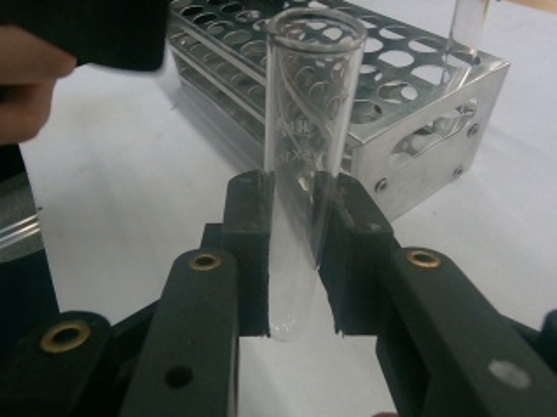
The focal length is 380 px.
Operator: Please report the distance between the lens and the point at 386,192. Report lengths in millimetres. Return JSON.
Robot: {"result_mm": 202}
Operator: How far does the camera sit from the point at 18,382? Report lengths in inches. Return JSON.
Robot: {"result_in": 1.9}
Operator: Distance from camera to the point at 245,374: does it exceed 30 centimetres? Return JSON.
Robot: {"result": false}
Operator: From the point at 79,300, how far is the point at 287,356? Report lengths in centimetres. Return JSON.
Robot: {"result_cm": 12.3}
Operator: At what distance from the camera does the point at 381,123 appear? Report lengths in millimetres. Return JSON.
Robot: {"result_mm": 171}
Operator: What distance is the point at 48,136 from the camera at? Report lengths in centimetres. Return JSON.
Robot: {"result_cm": 32.5}
